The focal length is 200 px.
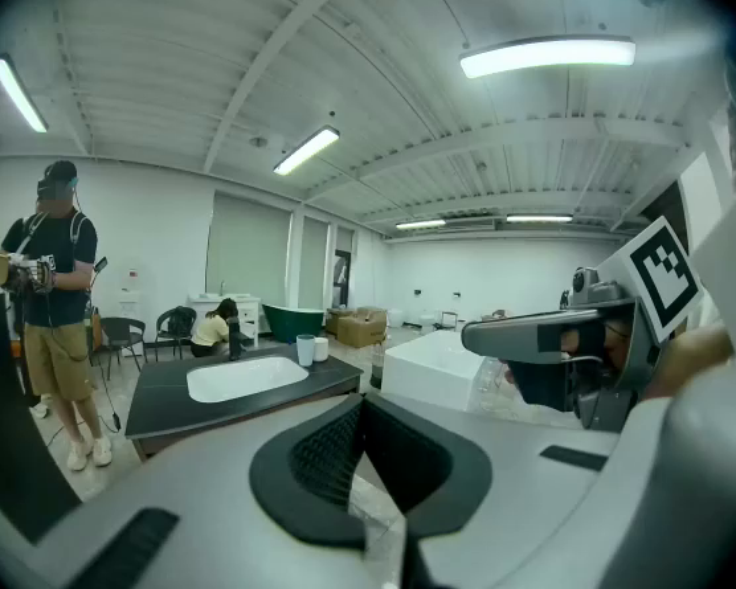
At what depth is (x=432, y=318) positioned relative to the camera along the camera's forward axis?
189.30 inches

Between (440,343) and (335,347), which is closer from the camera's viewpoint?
(440,343)

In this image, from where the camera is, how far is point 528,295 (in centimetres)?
394.2

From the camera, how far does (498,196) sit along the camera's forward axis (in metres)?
3.025

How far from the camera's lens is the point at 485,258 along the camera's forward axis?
180.28 inches

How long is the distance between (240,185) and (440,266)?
4.959 metres

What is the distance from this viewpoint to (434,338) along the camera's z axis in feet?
7.414

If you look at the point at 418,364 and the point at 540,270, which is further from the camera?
the point at 540,270

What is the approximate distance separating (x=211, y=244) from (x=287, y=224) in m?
1.567

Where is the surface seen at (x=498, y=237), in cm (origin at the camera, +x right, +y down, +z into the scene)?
(319.4, -140.0, 437.1)

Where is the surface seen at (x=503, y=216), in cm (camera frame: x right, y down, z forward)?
(277.9, -160.2, 354.9)

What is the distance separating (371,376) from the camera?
7.118 feet

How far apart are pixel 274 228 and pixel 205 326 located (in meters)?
2.400

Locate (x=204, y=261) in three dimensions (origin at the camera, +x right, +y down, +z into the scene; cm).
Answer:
(-257.8, -54.4, 259.0)

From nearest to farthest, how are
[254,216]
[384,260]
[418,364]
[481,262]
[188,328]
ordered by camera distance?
[418,364], [188,328], [254,216], [481,262], [384,260]

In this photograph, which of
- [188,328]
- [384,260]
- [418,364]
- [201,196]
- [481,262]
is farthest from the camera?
[384,260]

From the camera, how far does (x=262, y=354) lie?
88.4 centimetres

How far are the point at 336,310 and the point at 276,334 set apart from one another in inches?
52.71

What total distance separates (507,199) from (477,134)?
1.753m

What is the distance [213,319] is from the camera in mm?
1939

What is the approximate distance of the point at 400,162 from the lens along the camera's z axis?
7.640ft

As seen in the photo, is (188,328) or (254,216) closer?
(188,328)

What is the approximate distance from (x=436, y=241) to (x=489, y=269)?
160.2 cm
